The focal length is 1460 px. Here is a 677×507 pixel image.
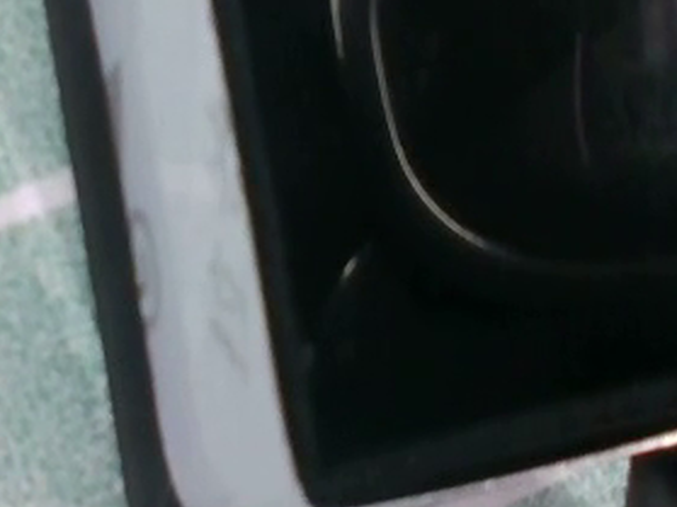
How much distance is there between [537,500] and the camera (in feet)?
0.472

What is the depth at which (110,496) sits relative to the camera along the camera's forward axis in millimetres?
133

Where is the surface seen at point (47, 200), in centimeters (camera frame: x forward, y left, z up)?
(13.7, 2.8, 0.5)

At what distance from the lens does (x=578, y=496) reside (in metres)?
0.145

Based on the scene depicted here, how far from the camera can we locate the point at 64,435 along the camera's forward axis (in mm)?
133

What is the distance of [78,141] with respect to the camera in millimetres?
135

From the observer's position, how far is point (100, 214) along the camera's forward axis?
134mm

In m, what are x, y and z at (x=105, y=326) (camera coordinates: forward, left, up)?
(0.134, 0.021, -0.007)

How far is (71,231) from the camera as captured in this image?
0.137m

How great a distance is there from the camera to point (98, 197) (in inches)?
5.29

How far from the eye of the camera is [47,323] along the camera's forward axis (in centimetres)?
13.5
